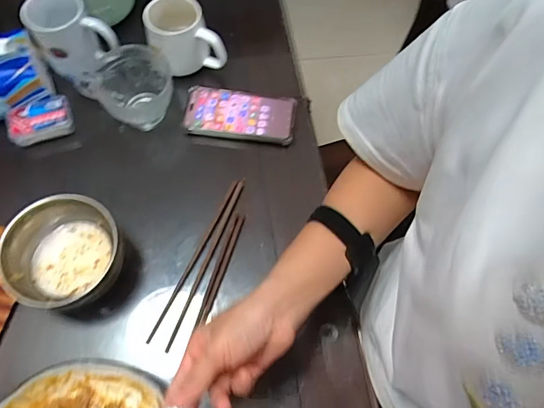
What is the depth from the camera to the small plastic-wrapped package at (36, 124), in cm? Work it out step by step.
Edge pixels: (6, 130), (71, 111)
Actual size across the view ≈ 9.9 cm
Size in pixels = √((71 − 6)² + (130 − 111)²) = 68 px
Focal length ≈ 430 px
Depth = focal length × actual size / size in pixels = 430 × 9.9 / 68 = 62.6 cm
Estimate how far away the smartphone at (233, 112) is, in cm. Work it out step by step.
Edge pixels: (185, 109), (294, 123)
Actual size across the view ≈ 16.9 cm
Size in pixels = √((294 − 185)² + (123 − 109)²) = 110 px
Depth = focal length × actual size / size in pixels = 430 × 16.9 / 110 = 66.1 cm
